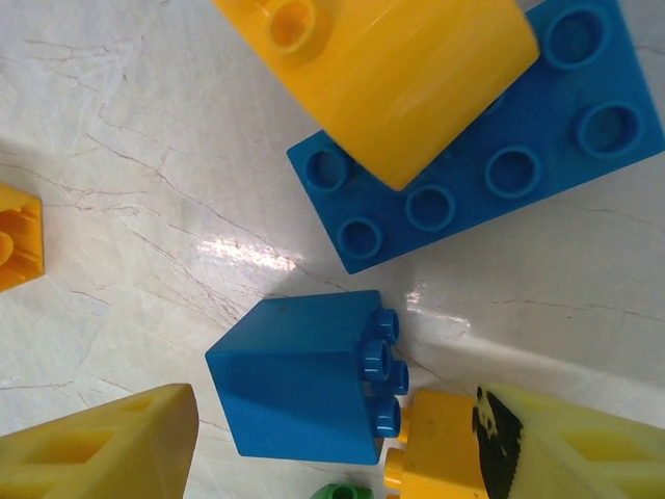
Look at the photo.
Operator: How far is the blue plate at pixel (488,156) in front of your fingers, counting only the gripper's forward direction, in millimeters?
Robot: 8
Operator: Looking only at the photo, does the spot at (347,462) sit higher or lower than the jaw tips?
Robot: lower
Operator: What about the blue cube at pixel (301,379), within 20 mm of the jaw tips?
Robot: yes
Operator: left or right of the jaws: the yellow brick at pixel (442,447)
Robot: right
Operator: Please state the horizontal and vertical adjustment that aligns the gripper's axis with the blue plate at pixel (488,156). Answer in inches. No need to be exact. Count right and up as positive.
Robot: [+1, +2]
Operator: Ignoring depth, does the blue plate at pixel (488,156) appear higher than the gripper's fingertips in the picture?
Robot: yes
